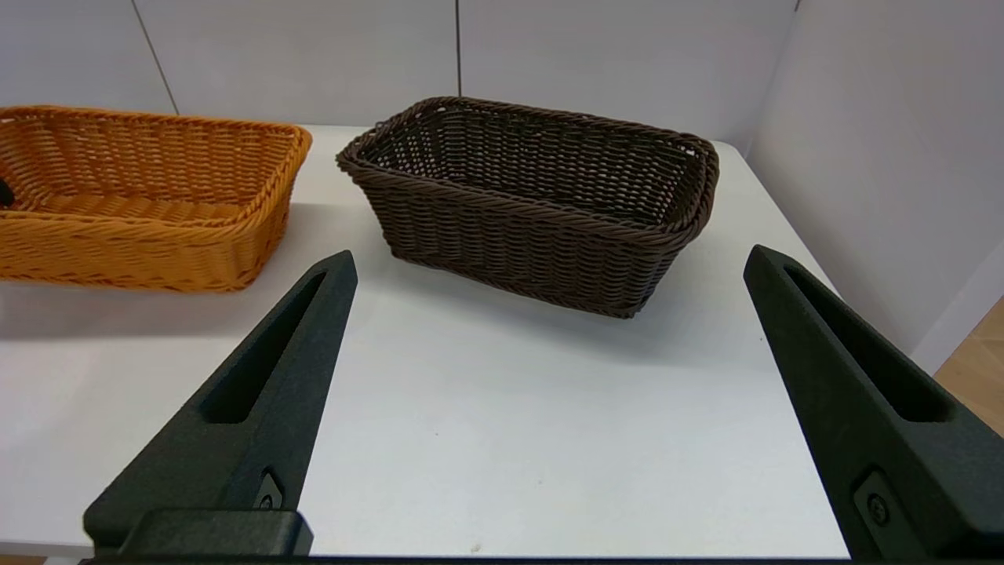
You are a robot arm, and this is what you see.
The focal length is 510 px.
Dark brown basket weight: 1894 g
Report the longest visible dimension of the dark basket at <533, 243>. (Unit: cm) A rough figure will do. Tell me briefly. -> In real life, the dark basket at <533, 243> is about 27 cm long.
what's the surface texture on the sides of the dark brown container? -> woven, basket-weave texture
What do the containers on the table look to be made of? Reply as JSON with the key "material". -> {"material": "wicker"}
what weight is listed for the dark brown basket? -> The dark brown basket is listed at 1894 g.
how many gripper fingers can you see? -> There are two gripper fingers in view.
